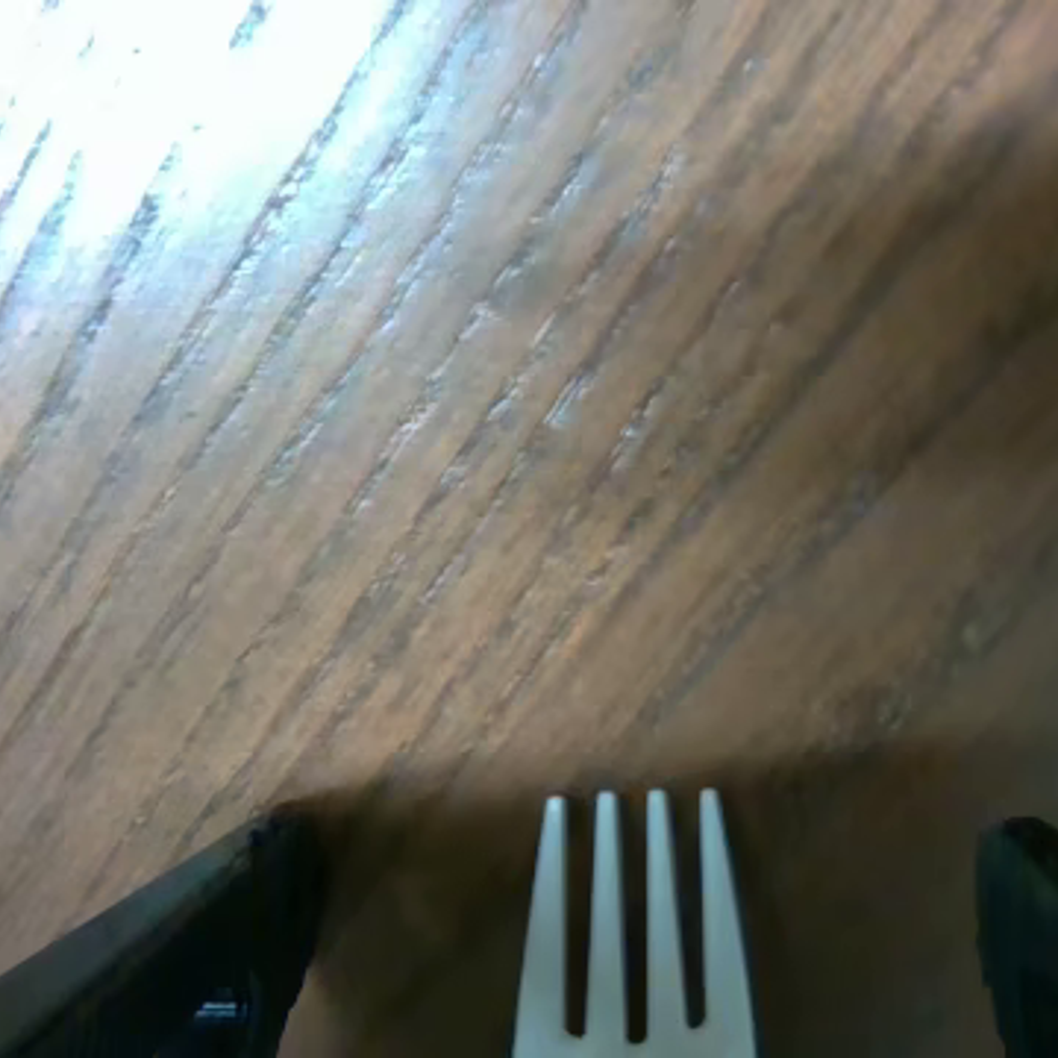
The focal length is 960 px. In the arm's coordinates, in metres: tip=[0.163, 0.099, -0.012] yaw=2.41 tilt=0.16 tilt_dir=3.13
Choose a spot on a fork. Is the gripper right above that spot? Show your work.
Fork: at (542, 985)
Going straight down, the gripper lands at: (625, 858)
Error right in the image ≈ -0.008 m
Error up in the image ≈ -0.010 m
Image right, in the arm's axes = (cos(yaw), sin(yaw)) = (cos(2.41), sin(2.41)) = (-0.744, 0.668)
Image up, in the arm's axes = (-sin(yaw), cos(yaw)) = (-0.668, -0.744)
Move = error right * image right + error up * image up = -0.008 * (-0.744, 0.668) + (-0.010) * (-0.668, -0.744) = (0.013, 0.002) m
New position = tip + move = (0.163, 0.099) + (0.013, 0.002) = (0.176, 0.101) m
Distance to move = sqrt(0.013^2 + 0.002^2) = 0.013 m
Lined up (within 0.02 m)? 0.013 < 0.02, so yes
